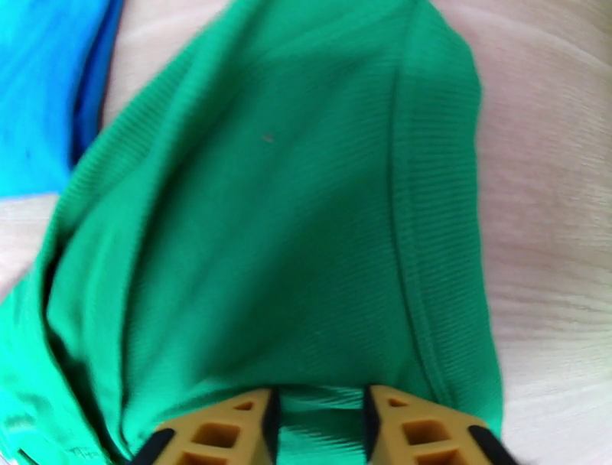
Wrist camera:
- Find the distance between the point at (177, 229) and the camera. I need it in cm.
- Roughly 7.6 cm.
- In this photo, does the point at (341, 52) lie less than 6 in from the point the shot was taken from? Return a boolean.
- True
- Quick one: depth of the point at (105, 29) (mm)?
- Maybe 66 mm.
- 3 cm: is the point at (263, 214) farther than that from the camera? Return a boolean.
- True
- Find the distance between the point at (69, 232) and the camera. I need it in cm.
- That's 7.9 cm.
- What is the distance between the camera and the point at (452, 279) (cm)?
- 7.7 cm or so.
